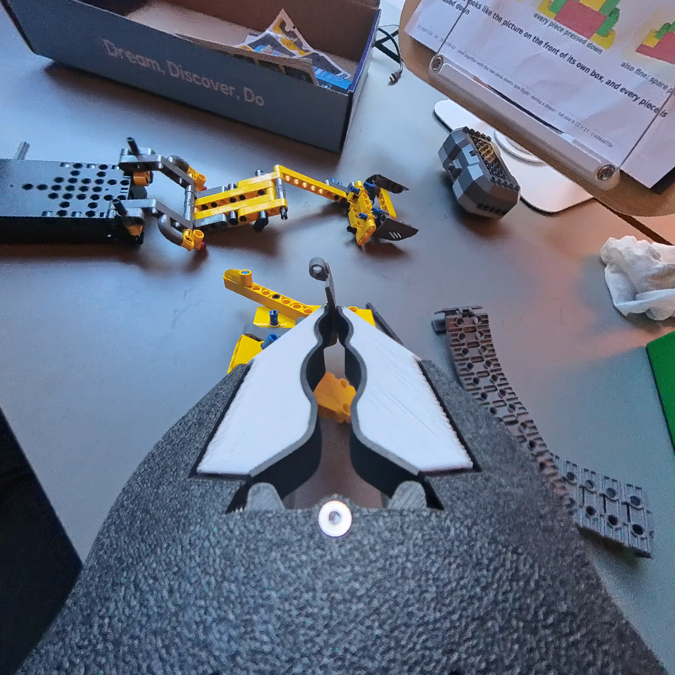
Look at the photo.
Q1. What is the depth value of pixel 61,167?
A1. 204 millimetres

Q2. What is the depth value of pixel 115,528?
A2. 53 millimetres

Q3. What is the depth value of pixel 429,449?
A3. 68 millimetres

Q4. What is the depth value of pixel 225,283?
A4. 178 millimetres

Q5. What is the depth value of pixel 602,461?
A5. 204 millimetres

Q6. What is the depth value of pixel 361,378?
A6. 95 millimetres

